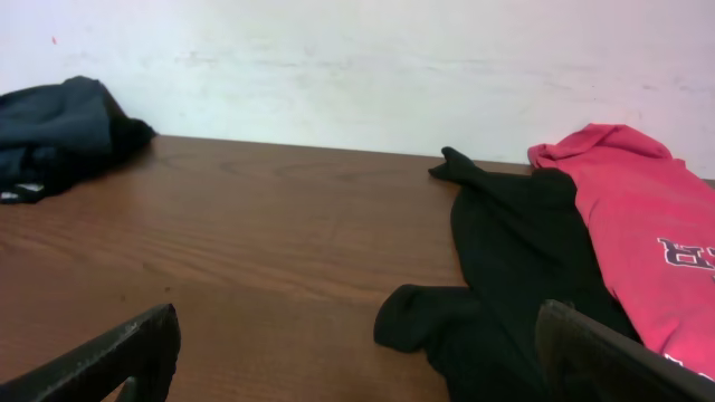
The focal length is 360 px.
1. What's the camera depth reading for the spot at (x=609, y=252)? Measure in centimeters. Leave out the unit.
35.6
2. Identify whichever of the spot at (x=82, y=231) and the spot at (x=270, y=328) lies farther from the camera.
spot at (x=82, y=231)
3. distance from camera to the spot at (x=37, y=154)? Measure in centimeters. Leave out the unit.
45.7
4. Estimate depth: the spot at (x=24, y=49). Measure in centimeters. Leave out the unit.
67.1
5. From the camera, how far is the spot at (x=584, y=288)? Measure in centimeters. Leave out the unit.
32.7
